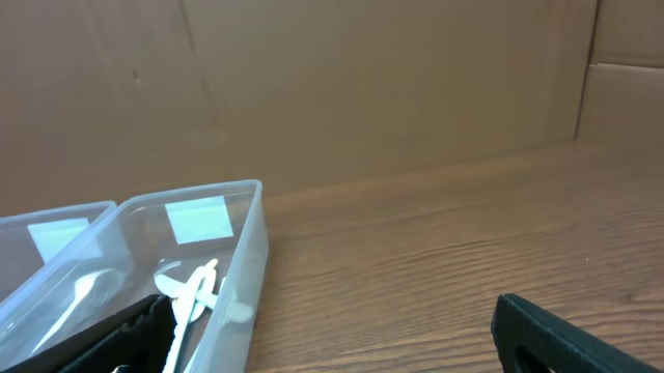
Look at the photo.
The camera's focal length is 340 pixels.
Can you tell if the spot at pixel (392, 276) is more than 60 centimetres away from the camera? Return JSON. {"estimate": false}
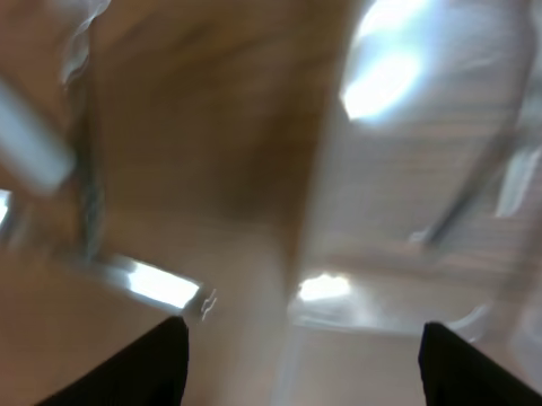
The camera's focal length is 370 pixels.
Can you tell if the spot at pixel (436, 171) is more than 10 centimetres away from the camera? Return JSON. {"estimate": true}
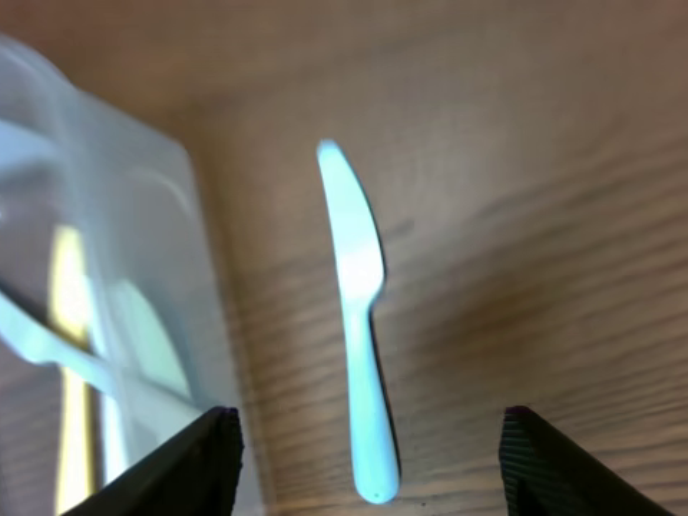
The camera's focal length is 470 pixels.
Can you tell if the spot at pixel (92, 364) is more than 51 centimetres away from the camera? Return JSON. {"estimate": false}
